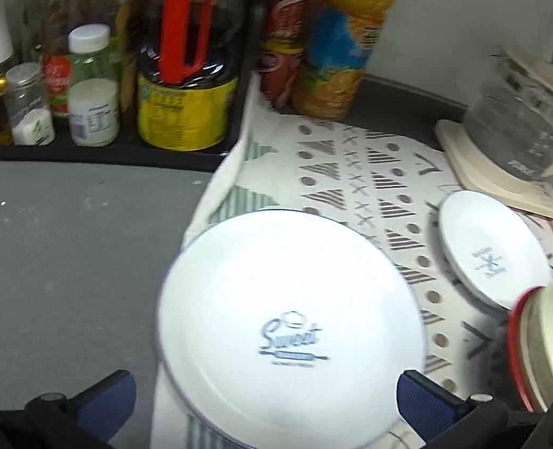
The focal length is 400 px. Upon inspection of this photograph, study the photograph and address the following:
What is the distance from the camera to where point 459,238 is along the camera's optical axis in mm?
430

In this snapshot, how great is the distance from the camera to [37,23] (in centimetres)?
34.0

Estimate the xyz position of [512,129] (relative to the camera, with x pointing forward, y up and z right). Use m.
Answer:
(0.443, 0.133, 0.303)

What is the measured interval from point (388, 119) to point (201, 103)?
1.007 ft

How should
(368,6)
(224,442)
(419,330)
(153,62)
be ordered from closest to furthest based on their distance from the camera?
(224,442) → (419,330) → (153,62) → (368,6)

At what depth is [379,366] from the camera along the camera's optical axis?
0.964ft

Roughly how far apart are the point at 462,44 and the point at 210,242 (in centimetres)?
49.0

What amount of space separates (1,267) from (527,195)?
66.2 centimetres

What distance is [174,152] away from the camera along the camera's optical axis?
392mm

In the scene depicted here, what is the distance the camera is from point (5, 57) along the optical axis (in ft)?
1.04

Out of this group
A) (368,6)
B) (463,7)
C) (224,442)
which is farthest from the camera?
(463,7)

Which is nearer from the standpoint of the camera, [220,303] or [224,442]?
[224,442]

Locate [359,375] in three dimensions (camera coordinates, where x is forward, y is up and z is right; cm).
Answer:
(29.2, -11.7, 6.6)

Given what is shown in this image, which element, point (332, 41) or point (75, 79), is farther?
point (332, 41)

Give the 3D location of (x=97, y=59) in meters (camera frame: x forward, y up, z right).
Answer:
(0.341, 0.168, -0.173)

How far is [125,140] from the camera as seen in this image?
41.1cm

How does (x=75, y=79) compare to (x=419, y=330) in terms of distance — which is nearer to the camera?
(x=419, y=330)

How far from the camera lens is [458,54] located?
529 mm

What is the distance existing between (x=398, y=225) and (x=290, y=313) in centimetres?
18.0

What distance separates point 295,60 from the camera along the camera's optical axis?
47.6 centimetres

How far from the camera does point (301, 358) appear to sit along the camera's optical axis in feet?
0.97

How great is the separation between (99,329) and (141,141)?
0.696 ft

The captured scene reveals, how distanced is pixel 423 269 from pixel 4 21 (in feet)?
1.67
